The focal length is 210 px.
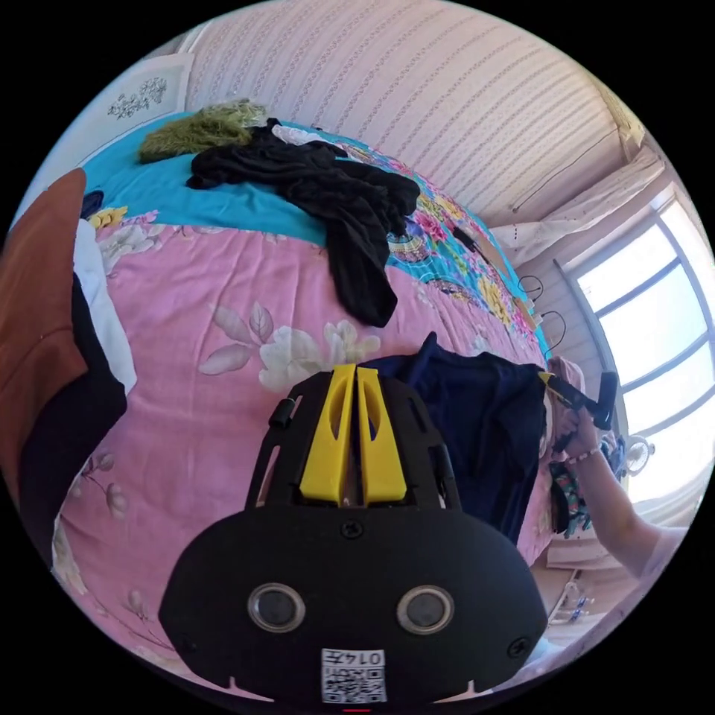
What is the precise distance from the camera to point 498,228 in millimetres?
1245

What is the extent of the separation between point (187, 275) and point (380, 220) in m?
0.453

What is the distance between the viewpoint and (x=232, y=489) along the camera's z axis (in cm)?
16.6

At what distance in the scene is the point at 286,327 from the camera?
10.10 inches

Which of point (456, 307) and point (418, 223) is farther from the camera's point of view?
point (418, 223)

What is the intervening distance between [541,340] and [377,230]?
1124 mm

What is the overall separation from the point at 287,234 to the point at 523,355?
0.863 m

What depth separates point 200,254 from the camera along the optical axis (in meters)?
0.229

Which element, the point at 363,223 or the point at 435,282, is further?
the point at 435,282

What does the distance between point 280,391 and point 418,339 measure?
0.259 m

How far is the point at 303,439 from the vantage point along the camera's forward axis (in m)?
0.077

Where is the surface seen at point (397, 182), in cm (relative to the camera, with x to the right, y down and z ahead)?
(9.7, -47.1, 41.3)

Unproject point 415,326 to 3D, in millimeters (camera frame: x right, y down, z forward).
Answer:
(104, -73, 382)

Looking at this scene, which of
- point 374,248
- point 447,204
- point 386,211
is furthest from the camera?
point 447,204

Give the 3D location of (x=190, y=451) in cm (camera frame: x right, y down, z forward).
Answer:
(-17.0, 8.6, 15.8)

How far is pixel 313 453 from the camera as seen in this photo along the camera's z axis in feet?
0.237

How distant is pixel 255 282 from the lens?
257mm

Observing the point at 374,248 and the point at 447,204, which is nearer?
the point at 374,248

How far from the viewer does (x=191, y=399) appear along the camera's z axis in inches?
6.89

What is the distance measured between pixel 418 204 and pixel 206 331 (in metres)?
0.901

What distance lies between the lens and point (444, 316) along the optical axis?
452 millimetres

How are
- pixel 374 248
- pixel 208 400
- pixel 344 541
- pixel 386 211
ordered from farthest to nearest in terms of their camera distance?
pixel 386 211 > pixel 374 248 > pixel 208 400 > pixel 344 541

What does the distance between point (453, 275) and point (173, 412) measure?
28.31 inches
